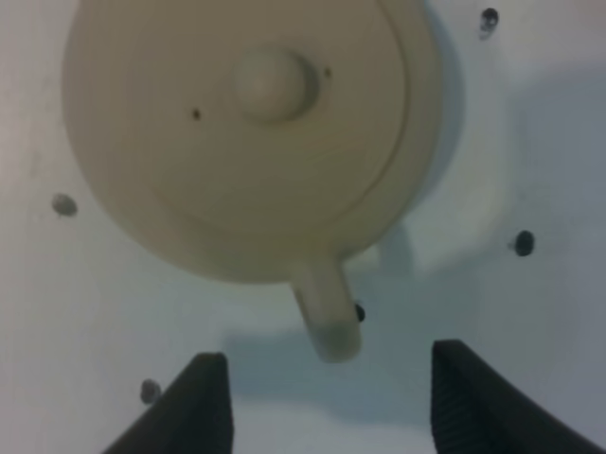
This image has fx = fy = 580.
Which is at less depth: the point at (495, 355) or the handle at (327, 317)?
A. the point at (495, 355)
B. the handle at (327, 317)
B
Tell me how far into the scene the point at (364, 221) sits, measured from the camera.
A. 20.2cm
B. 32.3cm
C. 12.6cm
C
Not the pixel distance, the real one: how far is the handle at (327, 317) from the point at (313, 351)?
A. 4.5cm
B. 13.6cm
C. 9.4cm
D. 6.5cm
D
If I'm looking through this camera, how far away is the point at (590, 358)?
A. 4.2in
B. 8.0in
B
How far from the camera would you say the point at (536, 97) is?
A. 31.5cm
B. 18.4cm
B
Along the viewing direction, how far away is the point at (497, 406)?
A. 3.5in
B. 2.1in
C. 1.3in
A
